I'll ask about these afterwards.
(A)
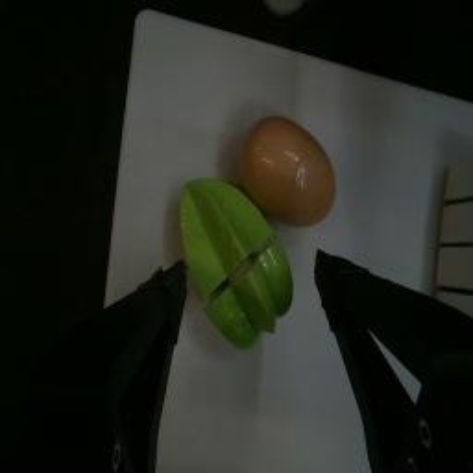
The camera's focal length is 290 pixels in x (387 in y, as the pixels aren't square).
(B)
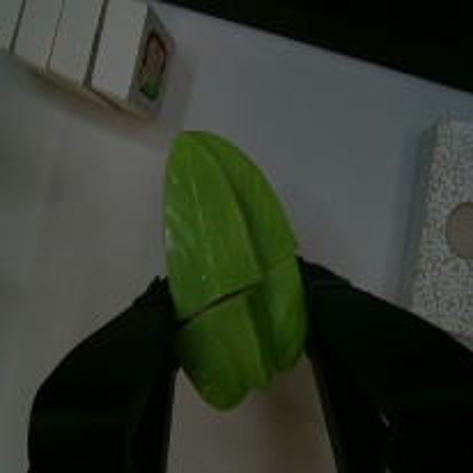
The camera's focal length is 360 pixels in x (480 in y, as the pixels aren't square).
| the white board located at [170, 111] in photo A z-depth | 192 mm |
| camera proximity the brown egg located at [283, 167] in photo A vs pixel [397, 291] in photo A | pixel [397, 291] in photo A |
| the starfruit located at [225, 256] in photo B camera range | 105 mm |
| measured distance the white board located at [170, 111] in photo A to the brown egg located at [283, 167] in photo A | 83 mm |
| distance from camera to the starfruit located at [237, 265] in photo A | 149 mm |
